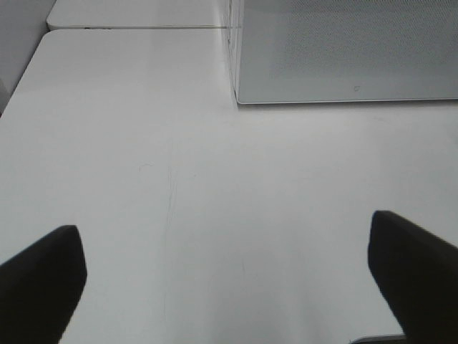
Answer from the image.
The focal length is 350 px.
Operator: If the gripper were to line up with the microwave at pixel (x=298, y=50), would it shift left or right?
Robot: Right.
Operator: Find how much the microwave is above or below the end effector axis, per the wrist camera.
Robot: Up 0.036 metres.
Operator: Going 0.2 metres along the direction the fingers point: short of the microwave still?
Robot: Yes.
